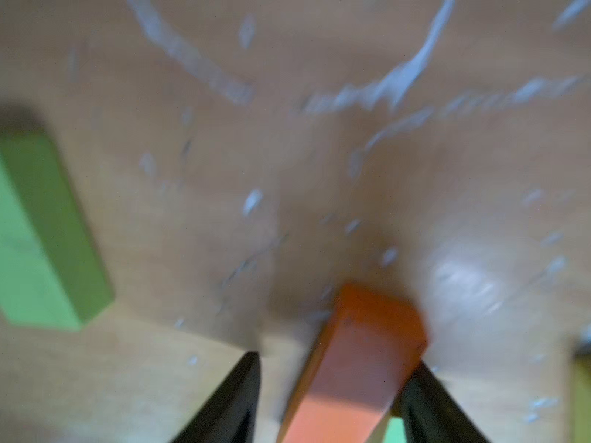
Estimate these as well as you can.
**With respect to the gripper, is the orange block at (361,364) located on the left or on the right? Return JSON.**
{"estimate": "right"}

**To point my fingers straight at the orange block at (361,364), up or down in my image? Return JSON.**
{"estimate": "up"}

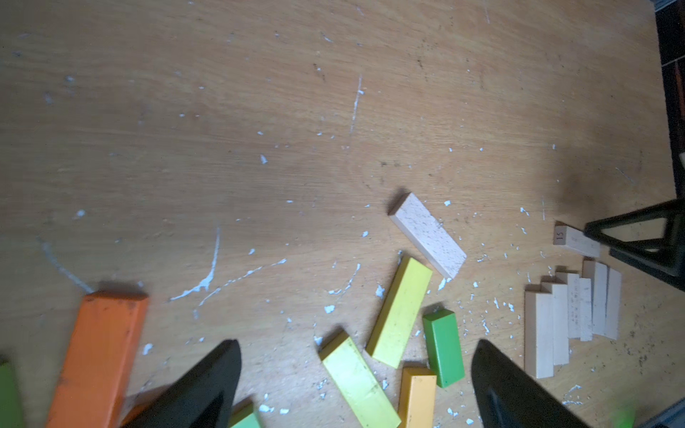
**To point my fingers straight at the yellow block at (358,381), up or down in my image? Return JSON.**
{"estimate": "down"}

